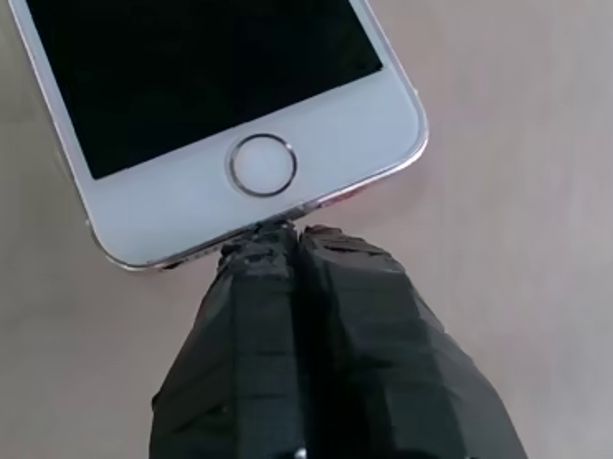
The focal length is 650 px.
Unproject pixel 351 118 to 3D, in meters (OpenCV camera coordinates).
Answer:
(0.007, -0.019, 0.111)

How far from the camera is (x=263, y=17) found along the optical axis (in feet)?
0.365

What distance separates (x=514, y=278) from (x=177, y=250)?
62 mm

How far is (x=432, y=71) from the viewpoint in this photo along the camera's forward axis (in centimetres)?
12.6

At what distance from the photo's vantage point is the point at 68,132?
0.339ft

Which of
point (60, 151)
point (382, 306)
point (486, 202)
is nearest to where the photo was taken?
point (382, 306)

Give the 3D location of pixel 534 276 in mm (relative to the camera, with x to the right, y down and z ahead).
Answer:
(41, 8, 125)

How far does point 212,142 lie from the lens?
106 mm

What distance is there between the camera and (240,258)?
0.278ft

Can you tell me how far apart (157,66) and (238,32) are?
15 millimetres

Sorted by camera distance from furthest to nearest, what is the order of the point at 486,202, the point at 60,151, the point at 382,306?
the point at 486,202 → the point at 60,151 → the point at 382,306

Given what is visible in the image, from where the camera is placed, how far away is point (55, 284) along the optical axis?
4.18 inches

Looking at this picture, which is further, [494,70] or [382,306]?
[494,70]

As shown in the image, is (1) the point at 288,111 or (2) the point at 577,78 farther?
(2) the point at 577,78

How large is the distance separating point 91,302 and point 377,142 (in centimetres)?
5.5

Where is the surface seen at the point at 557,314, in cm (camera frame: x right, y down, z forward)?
(4.5, 1.5, 12.5)

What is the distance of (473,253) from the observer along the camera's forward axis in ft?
0.406

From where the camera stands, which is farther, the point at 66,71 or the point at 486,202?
the point at 486,202

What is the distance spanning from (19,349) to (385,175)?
68 millimetres

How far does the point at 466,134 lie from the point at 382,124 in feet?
0.072

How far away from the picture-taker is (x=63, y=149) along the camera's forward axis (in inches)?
4.06

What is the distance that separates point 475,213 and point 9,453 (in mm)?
91

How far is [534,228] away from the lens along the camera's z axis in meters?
0.127
